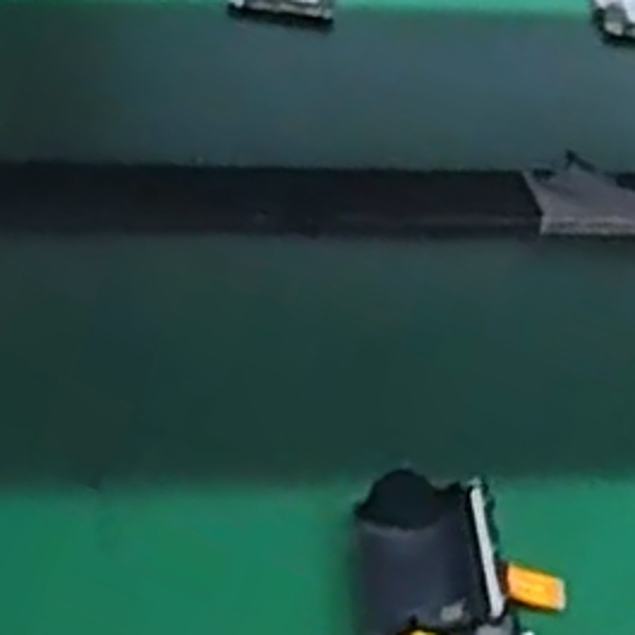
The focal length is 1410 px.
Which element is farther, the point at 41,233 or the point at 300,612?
the point at 41,233

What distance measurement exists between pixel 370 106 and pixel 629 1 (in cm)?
18.1

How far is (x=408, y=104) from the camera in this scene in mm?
877

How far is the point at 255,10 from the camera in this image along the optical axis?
2.786 ft

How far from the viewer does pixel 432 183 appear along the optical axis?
0.744 meters

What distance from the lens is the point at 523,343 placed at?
30.35 inches

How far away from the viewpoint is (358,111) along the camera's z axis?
0.877 meters

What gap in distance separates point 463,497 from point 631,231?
9.66 inches

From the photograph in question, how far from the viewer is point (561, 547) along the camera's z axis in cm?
59.2

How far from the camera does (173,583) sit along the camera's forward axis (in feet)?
1.754

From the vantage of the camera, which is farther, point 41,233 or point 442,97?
point 442,97

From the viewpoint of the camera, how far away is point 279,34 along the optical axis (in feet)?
2.815

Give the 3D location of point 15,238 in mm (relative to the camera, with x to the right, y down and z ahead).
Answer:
(-148, -38, 685)

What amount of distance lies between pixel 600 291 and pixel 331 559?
28.9 centimetres

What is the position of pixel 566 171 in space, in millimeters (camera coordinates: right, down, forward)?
(129, -77, 749)

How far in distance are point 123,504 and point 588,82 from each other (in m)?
0.464

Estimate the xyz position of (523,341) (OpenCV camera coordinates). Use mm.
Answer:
(109, 12, 771)

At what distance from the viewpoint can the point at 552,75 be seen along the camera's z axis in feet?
2.898

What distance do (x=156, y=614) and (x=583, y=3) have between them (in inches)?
20.92

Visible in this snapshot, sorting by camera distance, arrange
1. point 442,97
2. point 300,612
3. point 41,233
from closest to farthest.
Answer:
point 300,612
point 41,233
point 442,97

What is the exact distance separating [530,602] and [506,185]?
0.258m

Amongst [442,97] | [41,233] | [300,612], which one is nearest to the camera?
[300,612]

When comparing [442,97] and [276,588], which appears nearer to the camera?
[276,588]
